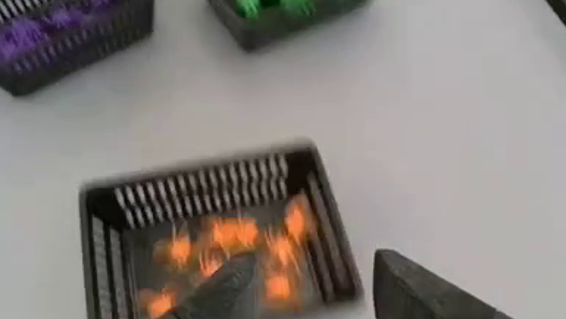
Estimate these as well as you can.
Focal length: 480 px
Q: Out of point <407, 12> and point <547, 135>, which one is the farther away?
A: Point <407, 12> is more distant.
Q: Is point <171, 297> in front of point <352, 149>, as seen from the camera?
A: Yes
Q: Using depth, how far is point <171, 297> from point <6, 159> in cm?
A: The distance is about 17.6 centimeters.
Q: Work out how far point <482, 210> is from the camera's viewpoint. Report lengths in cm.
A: Roughly 35.5 centimeters from the viewpoint.
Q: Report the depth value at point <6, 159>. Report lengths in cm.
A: Estimated at 36.1 centimeters.
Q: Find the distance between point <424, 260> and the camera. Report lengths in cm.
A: Looks like 33.3 centimeters.
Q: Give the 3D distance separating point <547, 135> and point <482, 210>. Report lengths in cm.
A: Just about 9.4 centimeters.
